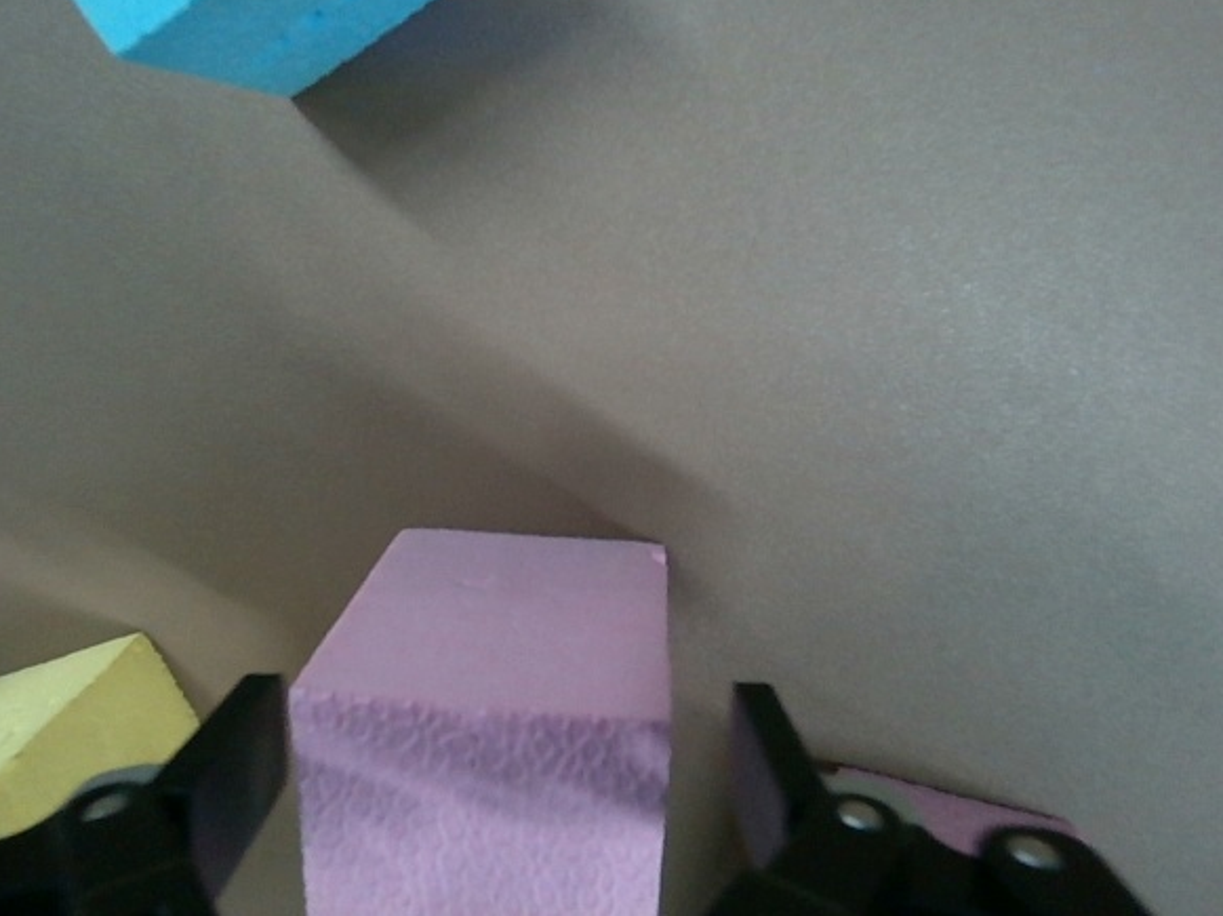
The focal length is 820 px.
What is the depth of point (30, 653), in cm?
20.5
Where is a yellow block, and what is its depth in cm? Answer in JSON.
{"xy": [9, 746], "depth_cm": 16.4}
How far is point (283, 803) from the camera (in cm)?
21.2
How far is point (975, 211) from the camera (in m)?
0.155
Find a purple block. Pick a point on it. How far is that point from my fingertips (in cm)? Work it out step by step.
Where the fingertips would meet: at (509, 728), depth ≈ 16.4 cm
Purple block: at (480, 706), depth ≈ 12.0 cm
Ahead = object depth − fingertip depth = 12.0 − 16.4 = -4.4 cm
Right of the fingertips ≈ -0.1 cm
Down from the fingertips ≈ -2.0 cm
Straight-line distance = √(ahead² + right² + down²) = √((-4.4)² + (-0.1)² + (-2.0)²) = 4.8 cm
